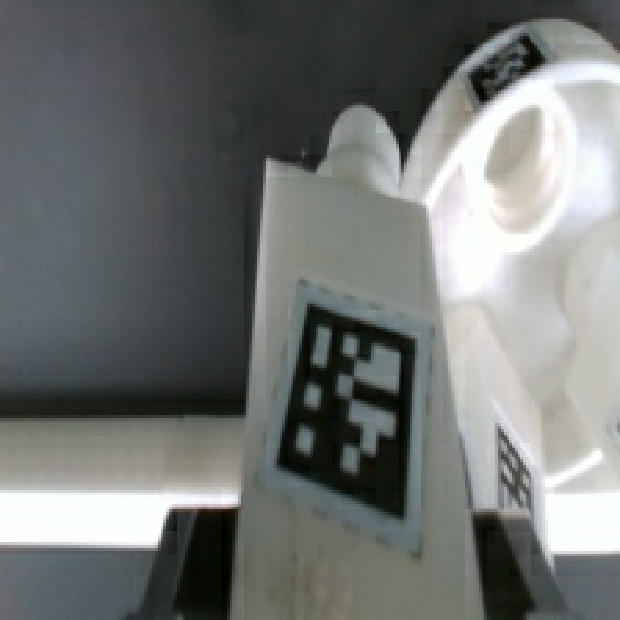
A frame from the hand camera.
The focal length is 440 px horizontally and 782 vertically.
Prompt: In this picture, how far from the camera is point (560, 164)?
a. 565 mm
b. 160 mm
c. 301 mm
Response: b. 160 mm

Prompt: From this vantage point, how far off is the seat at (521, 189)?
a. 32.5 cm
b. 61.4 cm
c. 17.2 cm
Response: c. 17.2 cm

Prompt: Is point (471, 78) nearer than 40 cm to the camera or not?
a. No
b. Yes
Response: b. Yes

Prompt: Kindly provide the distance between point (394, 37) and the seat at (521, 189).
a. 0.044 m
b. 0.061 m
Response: b. 0.061 m

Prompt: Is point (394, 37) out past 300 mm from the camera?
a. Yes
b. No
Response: b. No

